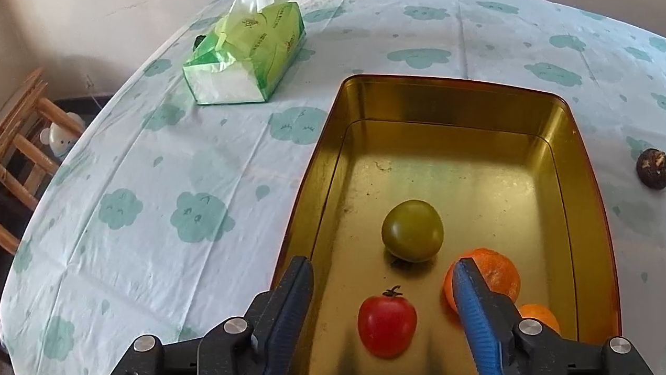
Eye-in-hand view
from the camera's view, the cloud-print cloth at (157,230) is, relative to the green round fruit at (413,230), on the left.
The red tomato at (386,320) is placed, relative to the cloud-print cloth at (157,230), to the right in this shot.
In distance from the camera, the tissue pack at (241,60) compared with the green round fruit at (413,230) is farther.
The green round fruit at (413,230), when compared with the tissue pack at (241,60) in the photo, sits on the right.
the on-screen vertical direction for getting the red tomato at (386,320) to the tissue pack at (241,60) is up
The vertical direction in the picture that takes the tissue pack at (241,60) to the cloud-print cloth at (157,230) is down.
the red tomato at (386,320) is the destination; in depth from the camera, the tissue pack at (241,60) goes closer
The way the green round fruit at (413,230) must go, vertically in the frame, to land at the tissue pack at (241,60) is up.
